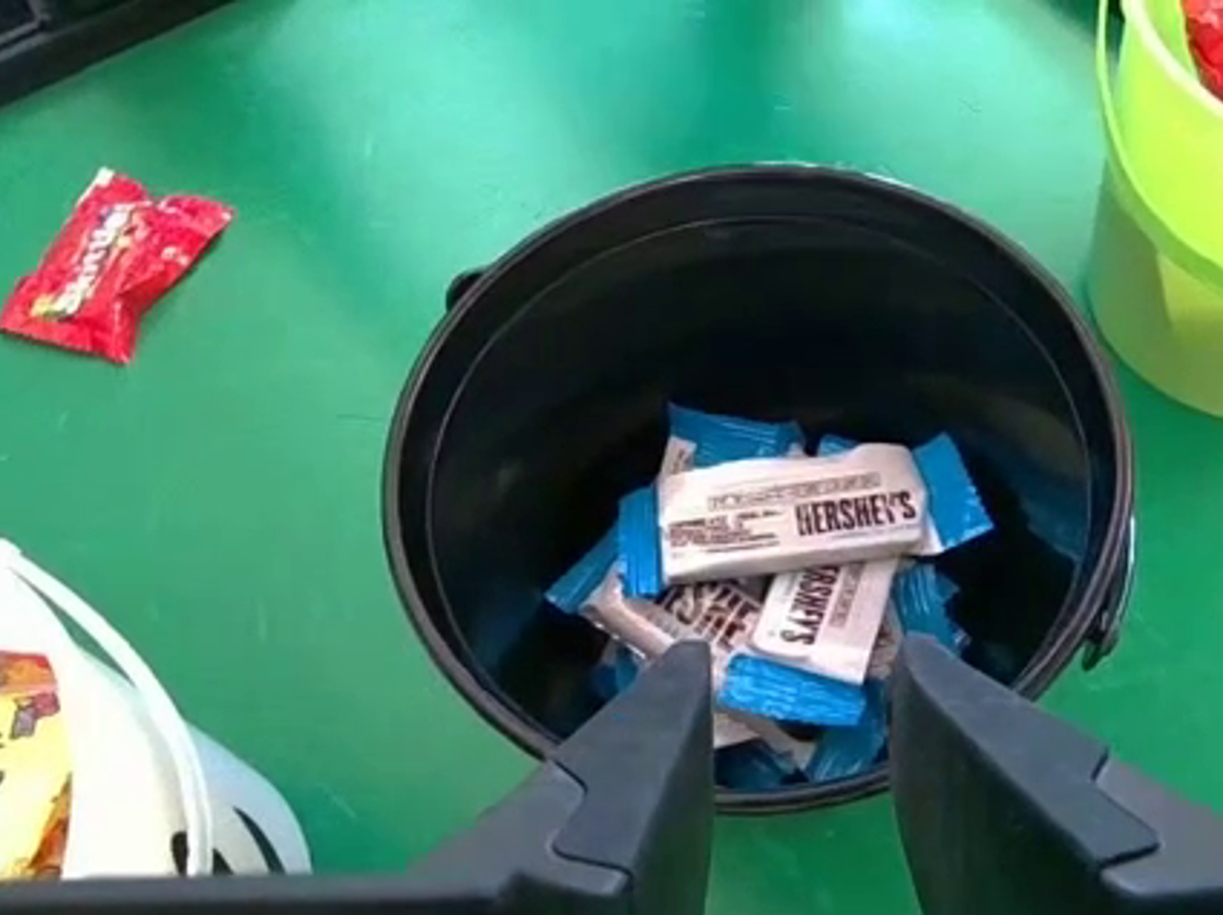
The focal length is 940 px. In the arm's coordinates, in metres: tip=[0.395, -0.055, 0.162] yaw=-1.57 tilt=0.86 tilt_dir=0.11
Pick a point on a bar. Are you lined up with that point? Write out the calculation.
Bar: at (789, 519)
Spot straight below the gripper: (825, 780)
Gap right in the image: about -0.007 m
Gap up in the image: about 0.079 m
Image right, in the arm's axes = (cos(yaw), sin(yaw)) = (cos(-1.57), sin(-1.57)) = (0.001, -1.000)
Image up, in the arm's axes = (-sin(yaw), cos(yaw)) = (1.000, 0.001)
Move = gap right * image right + gap up * image up = -0.007 * (0.001, -1.000) + 0.079 * (1.000, 0.001) = (0.079, 0.007) m
Goal = tip + move = (0.395, -0.055) + (0.079, 0.007) = (0.474, -0.048) m
Length of the move = sqrt(0.079^2 + 0.007^2) = 0.079 m
Lined up (within 0.02 m)? 0.079 >= 0.02, so no
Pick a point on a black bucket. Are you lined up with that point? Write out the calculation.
Black bucket: at (755, 473)
Spot straight below the gripper: (825, 780)
Gap right in the image: about -0.016 m
Gap up in the image: about 0.091 m
Image right, in the arm's axes = (cos(yaw), sin(yaw)) = (cos(-1.57), sin(-1.57)) = (0.001, -1.000)
Image up, in the arm's axes = (-sin(yaw), cos(yaw)) = (1.000, 0.001)
Move = gap right * image right + gap up * image up = -0.016 * (0.001, -1.000) + 0.091 * (1.000, 0.001) = (0.091, 0.016) m
Goal = tip + move = (0.395, -0.055) + (0.091, 0.016) = (0.486, -0.039) m
Length of the move = sqrt(0.091^2 + 0.016^2) = 0.092 m
Lined up (within 0.02 m)? 0.092 >= 0.02, so no
